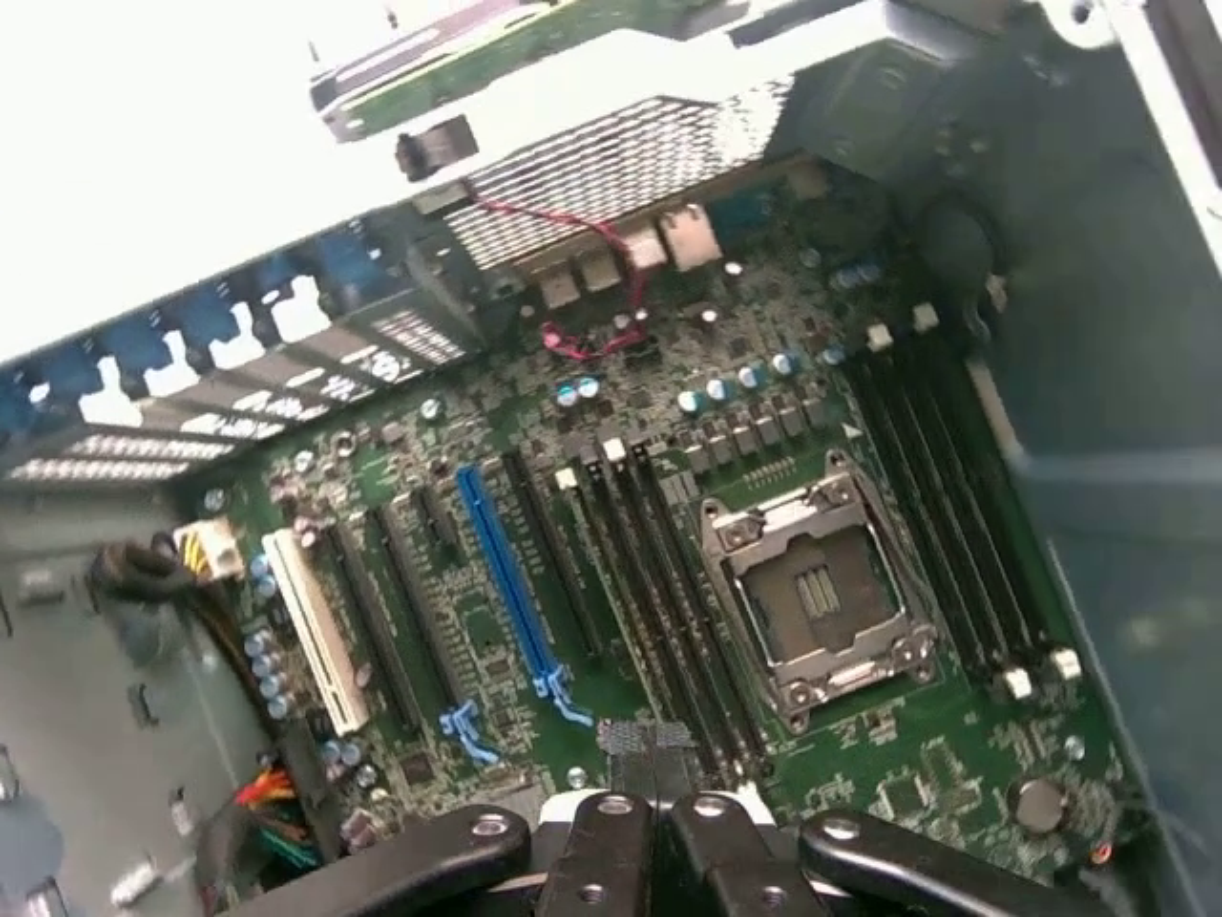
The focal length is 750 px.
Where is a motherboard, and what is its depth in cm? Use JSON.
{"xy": [736, 535], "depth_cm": 30.8}
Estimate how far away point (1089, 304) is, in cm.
22.7
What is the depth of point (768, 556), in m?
0.304
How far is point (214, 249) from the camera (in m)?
0.168
